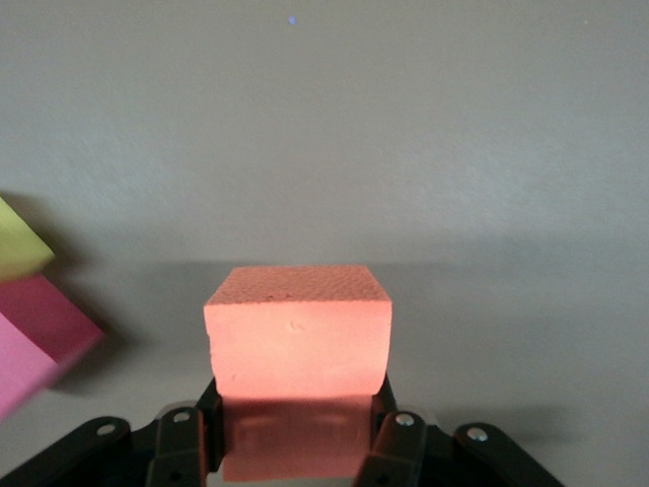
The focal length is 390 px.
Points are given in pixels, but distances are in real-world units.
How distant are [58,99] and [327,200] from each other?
0.634 ft

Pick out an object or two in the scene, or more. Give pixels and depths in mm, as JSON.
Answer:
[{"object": "orange block", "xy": [300, 346], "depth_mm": 122}]

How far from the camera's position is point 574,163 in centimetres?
29.8

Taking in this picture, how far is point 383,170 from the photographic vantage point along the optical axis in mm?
286

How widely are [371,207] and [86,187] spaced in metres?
0.199

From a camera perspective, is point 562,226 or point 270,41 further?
point 562,226

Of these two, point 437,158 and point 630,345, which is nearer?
point 437,158

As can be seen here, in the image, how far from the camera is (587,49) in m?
0.290

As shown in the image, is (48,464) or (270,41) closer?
(48,464)

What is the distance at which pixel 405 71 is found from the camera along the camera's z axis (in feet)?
0.919

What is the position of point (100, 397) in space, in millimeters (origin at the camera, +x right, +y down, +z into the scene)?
(-164, 108, 282)

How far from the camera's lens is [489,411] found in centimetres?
31.0

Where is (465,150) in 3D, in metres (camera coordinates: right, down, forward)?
(0.102, -0.072, 0.289)

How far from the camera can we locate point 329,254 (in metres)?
0.288

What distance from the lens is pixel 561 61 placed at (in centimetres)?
28.9

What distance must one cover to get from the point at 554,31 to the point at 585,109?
2.42 inches

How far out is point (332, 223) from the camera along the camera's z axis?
0.938 ft

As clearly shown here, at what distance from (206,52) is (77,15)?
0.085 metres
